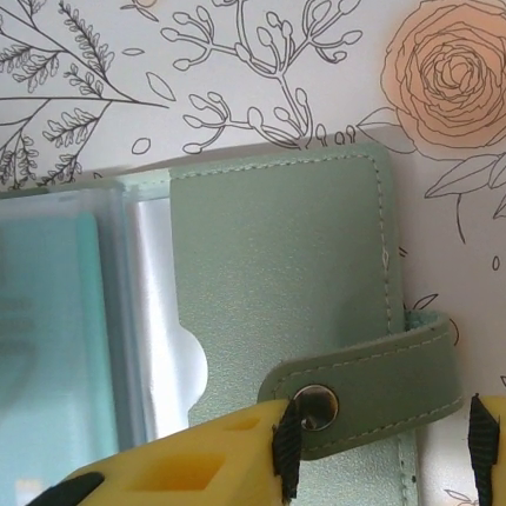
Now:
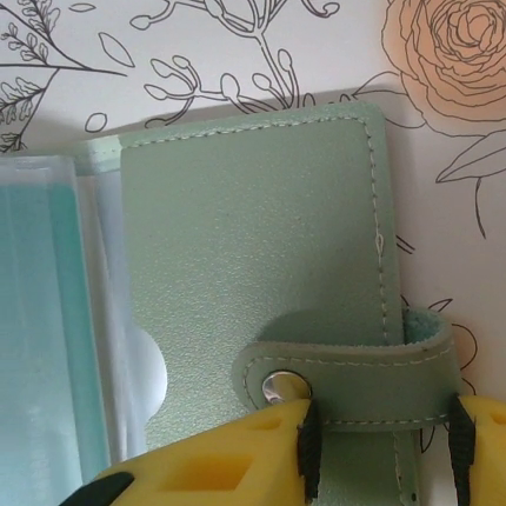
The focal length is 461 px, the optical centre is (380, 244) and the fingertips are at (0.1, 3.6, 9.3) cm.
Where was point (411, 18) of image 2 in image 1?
[404, 64]
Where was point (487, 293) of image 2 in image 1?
[467, 289]
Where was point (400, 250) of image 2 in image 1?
[399, 258]
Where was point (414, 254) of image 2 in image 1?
[407, 257]
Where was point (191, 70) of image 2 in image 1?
[223, 103]
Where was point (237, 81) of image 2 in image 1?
[261, 113]
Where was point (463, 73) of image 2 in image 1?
[446, 109]
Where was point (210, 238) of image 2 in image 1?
[245, 254]
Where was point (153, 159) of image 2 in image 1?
[198, 189]
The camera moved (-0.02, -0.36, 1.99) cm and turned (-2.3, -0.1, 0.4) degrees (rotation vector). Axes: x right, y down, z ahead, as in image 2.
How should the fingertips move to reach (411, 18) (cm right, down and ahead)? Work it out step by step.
Same point in image 1: (404, 64)
Lens distortion: small
Corrected for the turn = (404, 64) rotated by (2.3, 0.1, -0.4) degrees = (404, 42)
Disparity in y = 42 - 18 = 24 px
Pixels from centre = 42 - 244 = -202 px
Depth = (focal length * move down - pixels from centre * move ahead) / disparity = (461 * (-0.36) - (-202) * 1.99) / 24 = (-165.96 - (-401.98)) / 24 = 236.02 / 24 = 9.8 cm
Right of the camera = (x - centre x) * depth / focal length = (411 - 380) * 9.8 / 461 = 0.7 cm
Down from the camera = (y - centre y) * depth / focal length = (18 - 244) * 9.8 / 461 = -4.8 cm
Offset = (right, down, depth) - fingertips = (0.7, -4.8, 9.8) - (0.1, 3.6, 9.3) = (0.6, -8.4, 0.5) cm
Would the fingertips close on that exact spot? no
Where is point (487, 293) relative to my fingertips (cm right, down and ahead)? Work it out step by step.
Same point in image 1: (467, 289)
Lens distortion: small
Corrected for the turn = (467, 289) rotated by (2.3, 0.1, -0.4) degrees = (468, 270)
Disparity in y = 270 - 293 = -23 px
Pixels from centre = 270 - 244 = 26 px
Depth = (focal length * move down - pixels from centre * move ahead) / disparity = (461 * (-0.36) - 26 * 1.99) / (-23) = (-165.96 - 51.74) / (-23) = -217.7 / (-23) = 9.5 cm
Right of the camera = (x - centre x) * depth / focal length = (487 - 380) * 9.5 / 461 = 2.2 cm
Down from the camera = (y - centre y) * depth / focal length = (293 - 244) * 9.5 / 461 = 1.0 cm
Offset = (right, down, depth) - fingertips = (2.2, 1.0, 9.5) - (0.1, 3.6, 9.3) = (2.1, -2.6, 0.2) cm
Would the fingertips close on that exact spot? no
